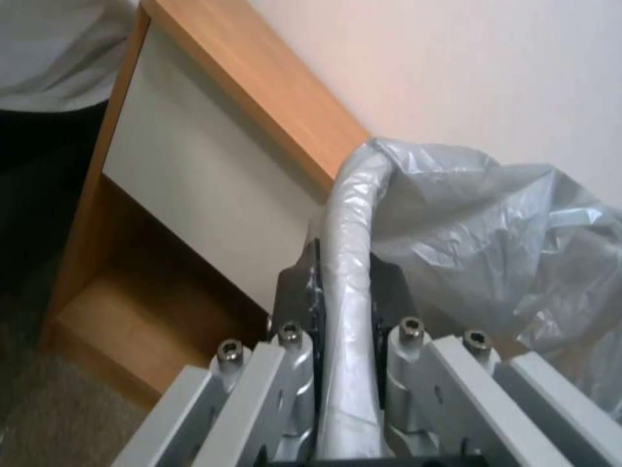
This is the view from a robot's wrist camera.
Q1. Please report the distance between the lens and the spot at (x=286, y=67). Answer in centimetres.
A1. 46.8 cm

Q2. Check which of the spot at (x=383, y=272) and the spot at (x=386, y=339) is farther from the camera.
A2. the spot at (x=383, y=272)

Q3. Estimate the camera's range to the bag at (x=347, y=259). Answer in centimetres.
A3. 12.3 cm

Q4. How far does the spot at (x=245, y=133) lie from the point of view of this shot in centimetres?
A4. 32.1 cm

Q5. between the spot at (x=346, y=353) and the spot at (x=26, y=113) which is further from camera
A5. the spot at (x=26, y=113)

Q6. Is the spot at (x=512, y=145) out past 100 cm from the camera? Answer yes or no.
A6. no

